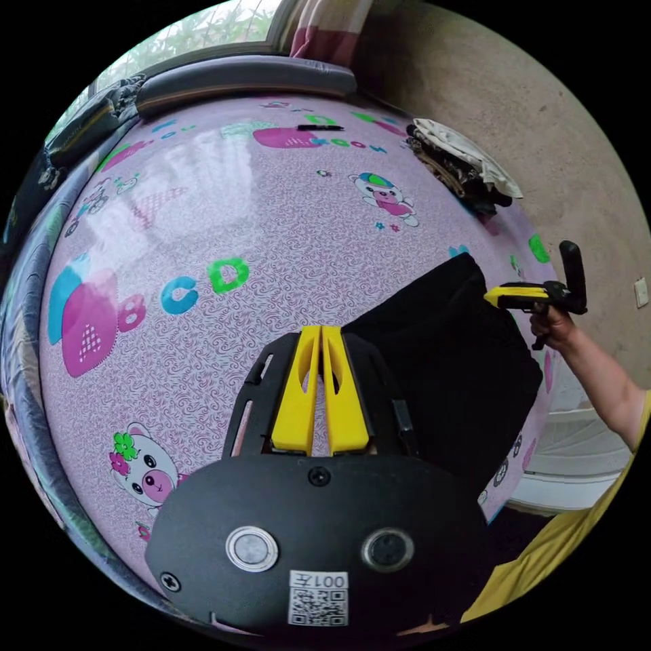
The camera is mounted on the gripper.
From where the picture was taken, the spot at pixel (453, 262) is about 27 cm away.
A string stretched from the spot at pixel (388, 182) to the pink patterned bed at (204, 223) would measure 35 cm.
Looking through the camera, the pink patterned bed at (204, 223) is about 19 cm away.
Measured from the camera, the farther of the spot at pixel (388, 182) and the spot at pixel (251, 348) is the spot at pixel (388, 182).
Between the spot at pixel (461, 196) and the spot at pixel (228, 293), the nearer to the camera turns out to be the spot at pixel (228, 293).
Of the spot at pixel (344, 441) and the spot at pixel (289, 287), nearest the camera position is the spot at pixel (344, 441).
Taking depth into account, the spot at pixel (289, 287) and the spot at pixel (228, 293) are 6 cm apart.
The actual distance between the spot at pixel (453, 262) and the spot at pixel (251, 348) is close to 33 cm.
